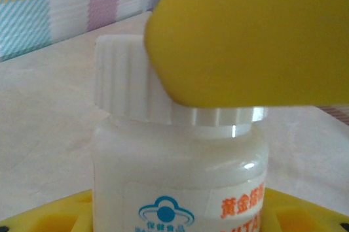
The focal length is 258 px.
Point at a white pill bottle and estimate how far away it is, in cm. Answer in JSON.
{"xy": [173, 185], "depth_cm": 5.0}
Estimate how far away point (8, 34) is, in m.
0.377
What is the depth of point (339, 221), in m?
0.061
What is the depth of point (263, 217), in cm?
6.5
